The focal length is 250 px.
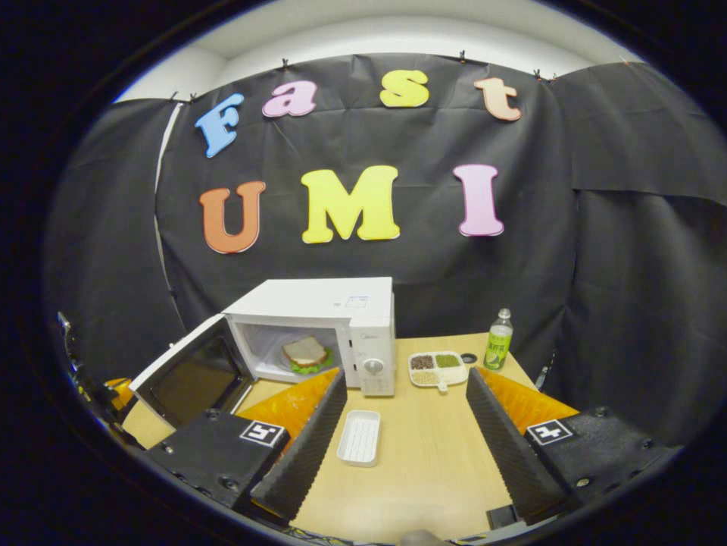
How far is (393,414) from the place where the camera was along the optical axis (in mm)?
472

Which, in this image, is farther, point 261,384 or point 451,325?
point 451,325

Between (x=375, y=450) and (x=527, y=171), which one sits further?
(x=527, y=171)

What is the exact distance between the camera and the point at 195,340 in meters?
0.420

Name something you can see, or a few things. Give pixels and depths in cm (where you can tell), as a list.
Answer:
- white microwave oven (335, 302): 57.4 cm
- table (433, 462)
- sandwich (304, 354): 63.4 cm
- empty white tray (358, 437): 39.1 cm
- green bottle (497, 339): 53.1 cm

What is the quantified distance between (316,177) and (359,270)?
0.430m

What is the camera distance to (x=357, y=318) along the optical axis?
1.600 feet

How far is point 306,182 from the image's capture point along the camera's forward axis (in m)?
0.830

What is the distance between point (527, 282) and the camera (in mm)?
793

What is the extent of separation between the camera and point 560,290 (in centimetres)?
76.1

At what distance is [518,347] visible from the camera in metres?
0.868

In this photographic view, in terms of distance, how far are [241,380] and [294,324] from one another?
0.271 meters

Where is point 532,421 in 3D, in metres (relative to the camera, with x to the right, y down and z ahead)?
(0.068, 0.071, 0.063)

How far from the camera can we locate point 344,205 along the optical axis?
850mm

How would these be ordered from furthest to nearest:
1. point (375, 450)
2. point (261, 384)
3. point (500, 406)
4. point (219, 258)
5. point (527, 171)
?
point (219, 258)
point (527, 171)
point (261, 384)
point (375, 450)
point (500, 406)

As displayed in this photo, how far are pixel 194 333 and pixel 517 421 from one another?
59.6 centimetres

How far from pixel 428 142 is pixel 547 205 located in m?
0.536

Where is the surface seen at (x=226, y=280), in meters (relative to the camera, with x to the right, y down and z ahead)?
(-0.589, 0.030, 0.915)
